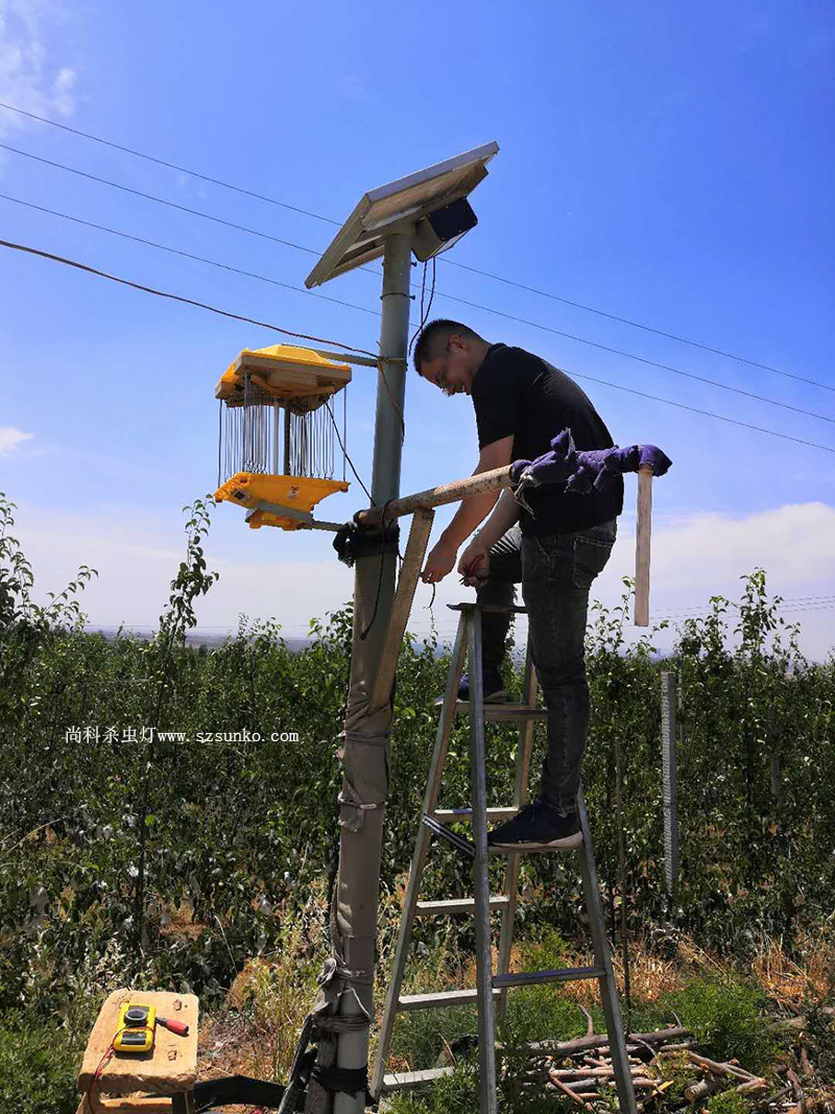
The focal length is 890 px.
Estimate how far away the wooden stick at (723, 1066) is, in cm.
328.7
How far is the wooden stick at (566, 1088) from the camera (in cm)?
295.1
